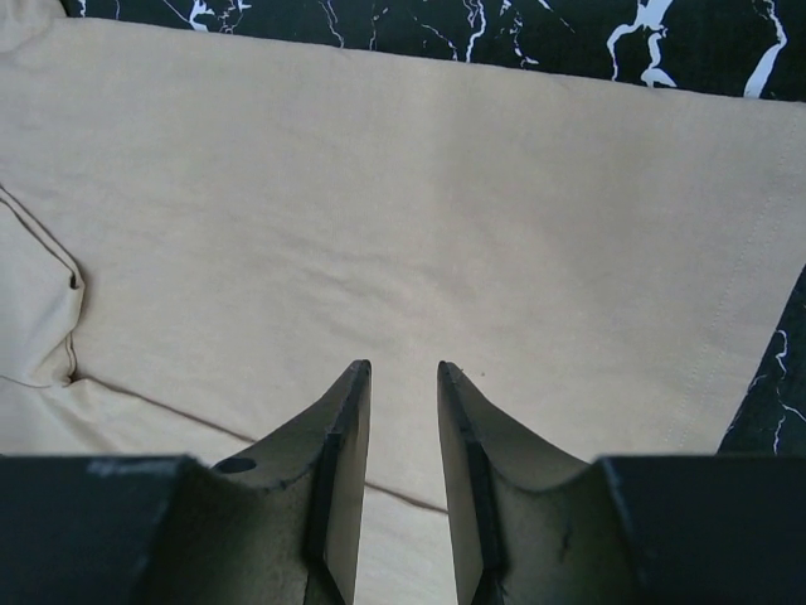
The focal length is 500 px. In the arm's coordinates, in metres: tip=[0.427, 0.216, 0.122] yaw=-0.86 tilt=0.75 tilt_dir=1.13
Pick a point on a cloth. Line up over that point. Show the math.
Cloth: at (275, 213)
Spot straight below the gripper: (479, 306)
Error right in the image ≈ -0.115 m
Error up in the image ≈ 0.046 m
Image right, in the arm's axes = (cos(yaw), sin(yaw)) = (cos(-0.86), sin(-0.86)) = (0.652, -0.758)
Image up, in the arm's axes = (-sin(yaw), cos(yaw)) = (0.758, 0.652)
Move = error right * image right + error up * image up = -0.115 * (0.652, -0.758) + 0.046 * (0.758, 0.652) = (-0.040, 0.117) m
Goal = tip + move = (0.427, 0.216) + (-0.040, 0.117) = (0.387, 0.333) m
Distance to move = sqrt((-0.040)^2 + 0.117^2) = 0.124 m
Lined up already (within 0.02 m)? 0.124 >= 0.02, so no
